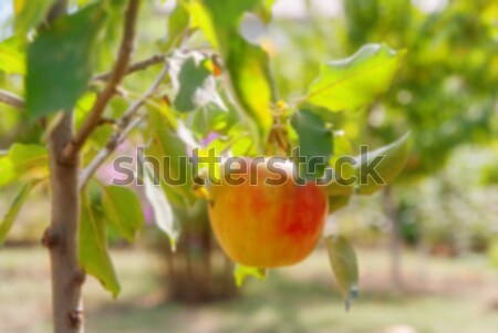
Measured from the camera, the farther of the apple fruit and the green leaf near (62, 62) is the apple fruit.
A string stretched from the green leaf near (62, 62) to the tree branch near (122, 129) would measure 6.9 inches.
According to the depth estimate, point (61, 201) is 30.6 inches from the camera.
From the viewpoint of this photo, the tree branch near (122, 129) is 29.7 inches away.
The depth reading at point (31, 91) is 22.5 inches.
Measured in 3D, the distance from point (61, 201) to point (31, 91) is 8.5 inches.
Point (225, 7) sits 21.6 inches from the camera.
